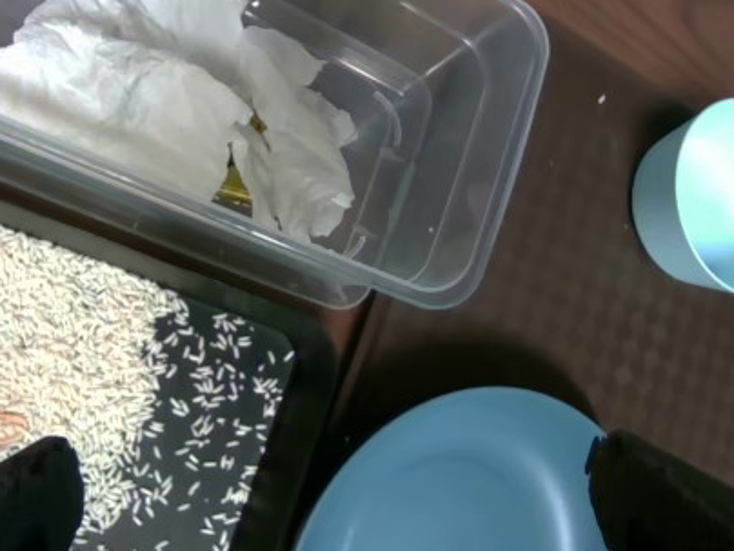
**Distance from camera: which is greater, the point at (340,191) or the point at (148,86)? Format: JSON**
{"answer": "point at (340,191)"}

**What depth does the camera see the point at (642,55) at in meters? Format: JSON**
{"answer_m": 0.400}

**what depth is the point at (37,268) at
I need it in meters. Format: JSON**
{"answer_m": 0.257}

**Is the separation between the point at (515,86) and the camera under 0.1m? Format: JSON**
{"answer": false}

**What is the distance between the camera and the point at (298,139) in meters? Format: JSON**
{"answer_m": 0.260}

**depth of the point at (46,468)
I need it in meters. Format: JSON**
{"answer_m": 0.084}

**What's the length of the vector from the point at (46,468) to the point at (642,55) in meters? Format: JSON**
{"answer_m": 0.429}

